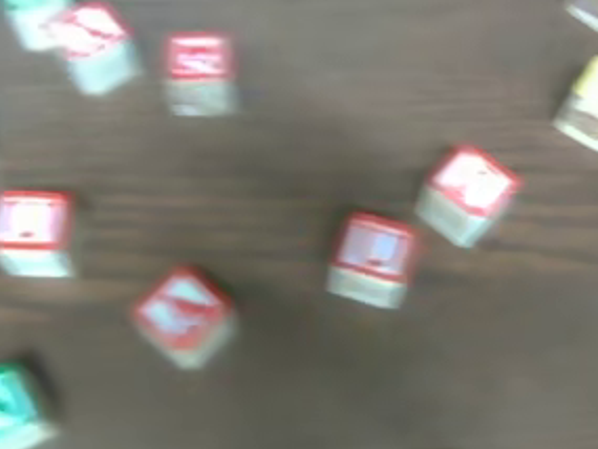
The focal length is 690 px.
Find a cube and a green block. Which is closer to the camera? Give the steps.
Cube: at (471, 187), depth ≈ 32.0 cm
Green block: at (1, 424), depth ≈ 27.7 cm
Comparison: 27.7 < 32.0
Closer to the camera: green block
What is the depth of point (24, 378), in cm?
31.4
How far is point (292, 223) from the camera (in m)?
0.347
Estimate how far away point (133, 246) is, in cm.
34.1
